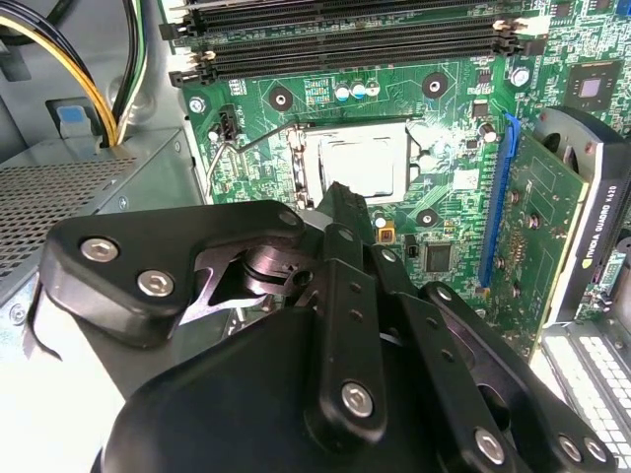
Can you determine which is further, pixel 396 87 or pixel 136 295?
pixel 396 87

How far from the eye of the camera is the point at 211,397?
0.202 feet

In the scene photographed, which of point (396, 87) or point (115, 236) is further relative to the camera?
point (396, 87)

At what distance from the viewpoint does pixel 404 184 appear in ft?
0.70

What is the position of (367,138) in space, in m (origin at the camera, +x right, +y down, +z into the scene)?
(0.027, -0.049, 0.199)

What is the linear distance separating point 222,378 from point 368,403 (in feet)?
0.08

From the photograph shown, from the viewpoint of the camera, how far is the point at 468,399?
0.243 ft

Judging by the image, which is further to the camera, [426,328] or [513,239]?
[513,239]

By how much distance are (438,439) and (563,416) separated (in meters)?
0.04

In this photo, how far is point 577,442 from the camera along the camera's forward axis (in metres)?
0.08

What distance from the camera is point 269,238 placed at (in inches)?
4.18

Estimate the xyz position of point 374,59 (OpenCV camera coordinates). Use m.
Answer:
(0.027, -0.080, 0.178)

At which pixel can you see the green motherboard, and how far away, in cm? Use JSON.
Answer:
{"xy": [454, 99], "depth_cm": 19.0}

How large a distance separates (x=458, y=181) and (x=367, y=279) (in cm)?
13.9

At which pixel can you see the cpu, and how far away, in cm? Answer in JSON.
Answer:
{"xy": [360, 163], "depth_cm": 20.5}

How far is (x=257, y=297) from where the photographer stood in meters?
0.12

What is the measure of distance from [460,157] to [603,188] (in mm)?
79

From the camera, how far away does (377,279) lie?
113 millimetres

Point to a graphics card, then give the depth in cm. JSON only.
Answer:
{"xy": [582, 227], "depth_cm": 14.4}

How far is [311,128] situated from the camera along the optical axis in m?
0.20
